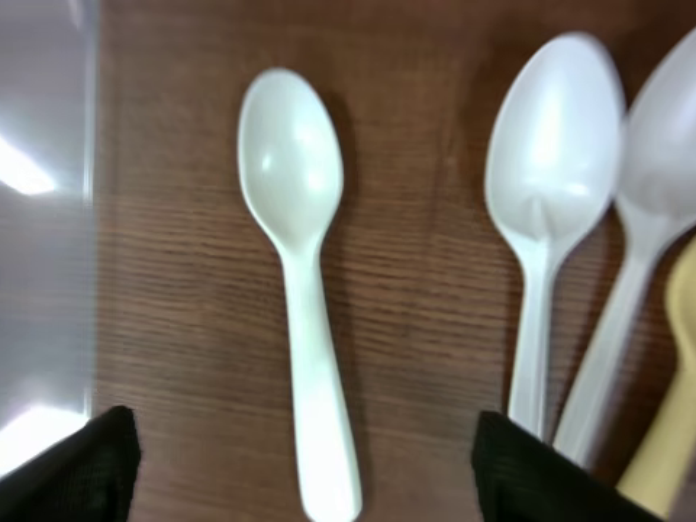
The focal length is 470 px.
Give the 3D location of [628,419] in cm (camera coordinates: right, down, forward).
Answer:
(9.6, 5.5, 17.0)

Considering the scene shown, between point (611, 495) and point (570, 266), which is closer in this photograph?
point (611, 495)

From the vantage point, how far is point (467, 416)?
17.2 centimetres

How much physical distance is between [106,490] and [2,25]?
161mm

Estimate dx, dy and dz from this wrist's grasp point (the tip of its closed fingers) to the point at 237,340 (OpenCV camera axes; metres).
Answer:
(-0.032, -0.006, 0.074)

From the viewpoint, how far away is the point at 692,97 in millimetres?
147

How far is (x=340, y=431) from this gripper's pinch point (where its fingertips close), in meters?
0.081

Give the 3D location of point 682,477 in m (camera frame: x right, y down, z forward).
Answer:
(0.115, 0.075, 0.173)

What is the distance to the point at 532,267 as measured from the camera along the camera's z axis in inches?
6.32

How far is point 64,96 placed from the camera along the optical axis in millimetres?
154

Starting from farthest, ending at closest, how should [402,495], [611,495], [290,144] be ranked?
[402,495]
[290,144]
[611,495]

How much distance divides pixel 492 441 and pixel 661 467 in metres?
0.117

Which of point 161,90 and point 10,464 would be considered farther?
point 10,464

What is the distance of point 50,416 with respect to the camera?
0.174 m

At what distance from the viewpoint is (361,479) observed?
177mm

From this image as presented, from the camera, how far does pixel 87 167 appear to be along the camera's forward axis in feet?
0.521

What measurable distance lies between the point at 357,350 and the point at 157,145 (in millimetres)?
100

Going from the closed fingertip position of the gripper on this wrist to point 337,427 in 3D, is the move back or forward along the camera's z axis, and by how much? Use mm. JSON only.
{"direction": "forward", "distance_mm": 75}

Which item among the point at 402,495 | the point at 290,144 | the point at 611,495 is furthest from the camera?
the point at 402,495

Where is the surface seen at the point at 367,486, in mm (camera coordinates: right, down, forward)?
(7, 84, 177)

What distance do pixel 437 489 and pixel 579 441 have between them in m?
0.053

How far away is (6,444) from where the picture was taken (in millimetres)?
177

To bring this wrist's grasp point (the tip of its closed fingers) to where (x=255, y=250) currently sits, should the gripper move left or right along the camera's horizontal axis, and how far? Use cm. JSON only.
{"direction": "left", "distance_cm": 2.3}

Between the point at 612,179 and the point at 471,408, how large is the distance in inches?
3.48

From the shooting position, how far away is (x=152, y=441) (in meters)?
0.176

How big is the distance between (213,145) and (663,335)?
0.536ft
